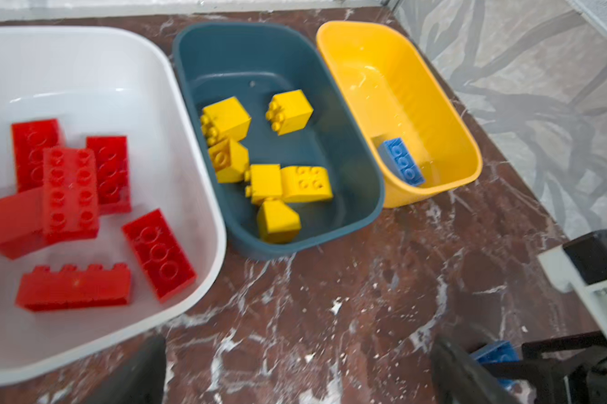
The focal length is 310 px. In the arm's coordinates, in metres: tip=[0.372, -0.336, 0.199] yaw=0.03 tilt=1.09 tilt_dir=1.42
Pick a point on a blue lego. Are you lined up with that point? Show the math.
Blue lego: at (395, 155)
Going straight down, the gripper lands at: (218, 383)
Gap right in the image ≈ 0.186 m
Gap up in the image ≈ 0.226 m
Image right, in the arm's axes = (cos(yaw), sin(yaw)) = (cos(0.03), sin(0.03)) = (1.000, 0.030)
Image up, in the arm's axes = (-sin(yaw), cos(yaw)) = (-0.030, 1.000)
Move = gap right · image right + gap up · image up = 0.186 · (1.000, 0.030) + 0.226 · (-0.030, 1.000) = (0.179, 0.232) m
Goal = tip + move = (0.372, -0.336) + (0.179, 0.232) = (0.551, -0.104) m
Length of the move = √(0.179² + 0.232²) = 0.293 m
Lined up (within 0.02 m)? 0.293 ≥ 0.02, so no
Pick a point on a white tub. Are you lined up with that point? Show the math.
White tub: at (93, 77)
Going straight down, the gripper lands at: (218, 383)
Gap right in the image ≈ -0.154 m
Gap up in the image ≈ 0.235 m
Image right, in the arm's axes = (cos(yaw), sin(yaw)) = (cos(0.03), sin(0.03)) = (1.000, 0.030)
Image up, in the arm's axes = (-sin(yaw), cos(yaw)) = (-0.030, 1.000)
Move = gap right · image right + gap up · image up = -0.154 · (1.000, 0.030) + 0.235 · (-0.030, 1.000) = (-0.161, 0.230) m
Goal = tip + move = (0.372, -0.336) + (-0.161, 0.230) = (0.211, -0.106) m
Length of the move = √((-0.161)² + 0.230²) = 0.281 m
Lined up (within 0.02 m)? 0.281 ≥ 0.02, so no
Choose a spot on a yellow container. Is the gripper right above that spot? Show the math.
Yellow container: at (395, 96)
Going straight down, the gripper lands at: (218, 383)
Gap right in the image ≈ 0.220 m
Gap up in the image ≈ 0.349 m
Image right, in the arm's axes = (cos(yaw), sin(yaw)) = (cos(0.03), sin(0.03)) = (1.000, 0.030)
Image up, in the arm's axes = (-sin(yaw), cos(yaw)) = (-0.030, 1.000)
Move = gap right · image right + gap up · image up = 0.220 · (1.000, 0.030) + 0.349 · (-0.030, 1.000) = (0.210, 0.356) m
Goal = tip + move = (0.372, -0.336) + (0.210, 0.356) = (0.582, 0.020) m
Length of the move = √(0.210² + 0.356²) = 0.413 m
Lined up (within 0.02 m)? 0.413 ≥ 0.02, so no
